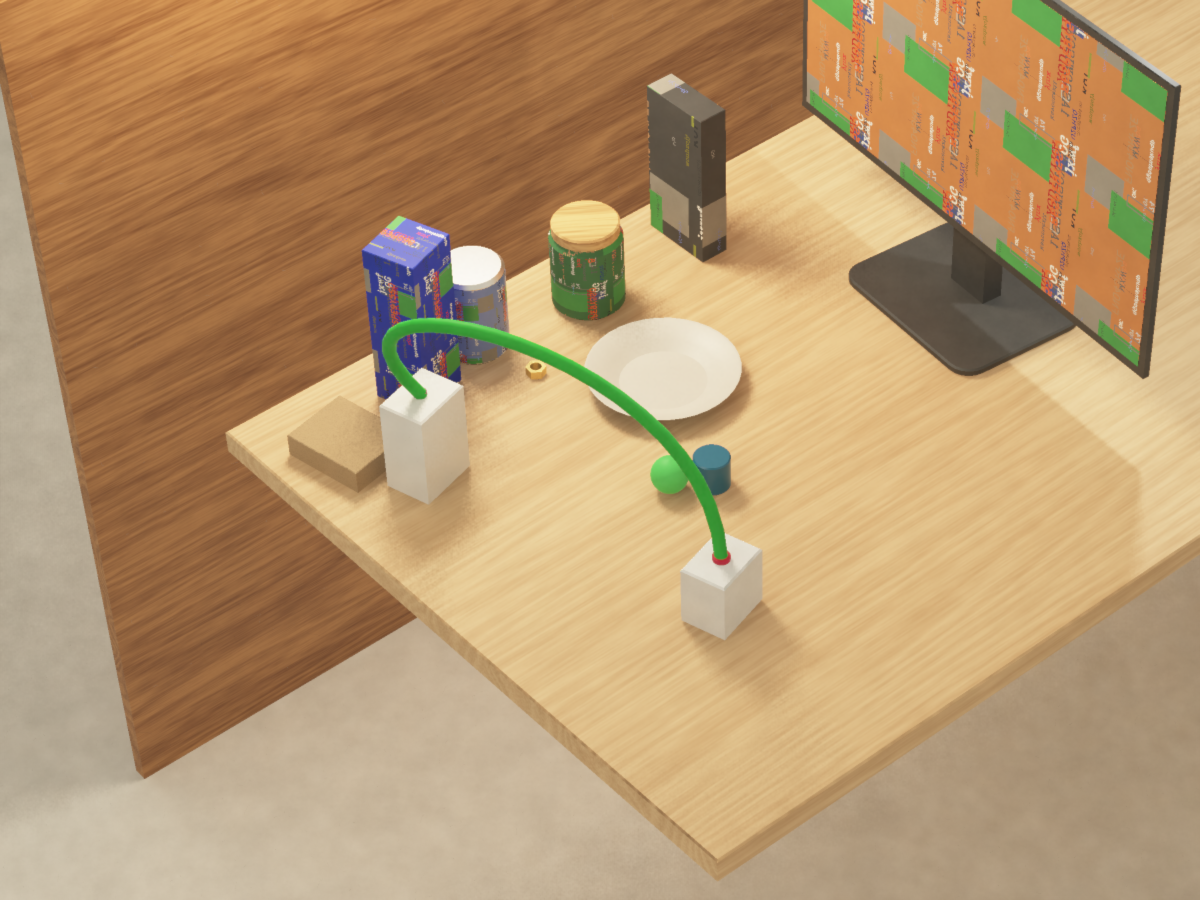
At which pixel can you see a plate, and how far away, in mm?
(667, 366), 3320 mm

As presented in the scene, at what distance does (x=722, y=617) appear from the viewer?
3000mm

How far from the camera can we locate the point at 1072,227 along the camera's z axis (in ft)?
10.315

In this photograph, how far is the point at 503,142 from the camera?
12.575 feet

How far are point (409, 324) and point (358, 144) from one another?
0.744 metres

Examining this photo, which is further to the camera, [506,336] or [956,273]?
[956,273]

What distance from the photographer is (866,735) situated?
9.590 feet

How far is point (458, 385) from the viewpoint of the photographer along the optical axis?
3143mm

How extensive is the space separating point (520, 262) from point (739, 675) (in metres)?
1.110

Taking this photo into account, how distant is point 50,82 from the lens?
3.315 metres

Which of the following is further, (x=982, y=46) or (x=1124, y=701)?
(x=1124, y=701)

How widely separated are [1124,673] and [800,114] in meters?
0.860

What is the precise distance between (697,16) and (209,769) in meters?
1.149

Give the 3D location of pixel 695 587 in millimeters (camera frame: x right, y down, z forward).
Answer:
(92, 132, 2997)

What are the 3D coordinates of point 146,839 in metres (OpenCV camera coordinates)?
(-0.572, 0.491, 3.933)

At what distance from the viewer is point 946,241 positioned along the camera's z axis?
3453 millimetres

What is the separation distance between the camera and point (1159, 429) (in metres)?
3.226

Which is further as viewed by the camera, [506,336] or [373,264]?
[373,264]

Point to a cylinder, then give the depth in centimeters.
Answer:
[714,467], 315.0 centimeters
